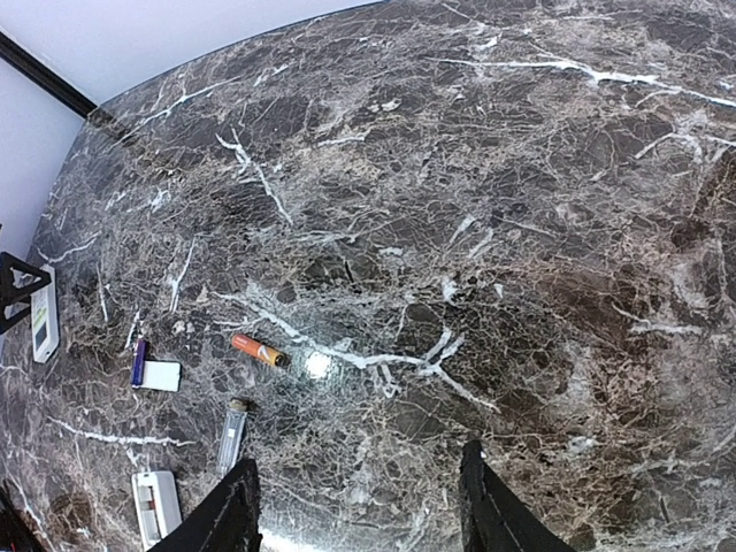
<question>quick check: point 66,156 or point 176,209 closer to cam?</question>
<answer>point 176,209</answer>
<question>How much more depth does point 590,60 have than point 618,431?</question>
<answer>75 millimetres</answer>
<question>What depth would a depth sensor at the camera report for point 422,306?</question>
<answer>237 millimetres</answer>
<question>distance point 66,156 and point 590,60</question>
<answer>864 millimetres</answer>
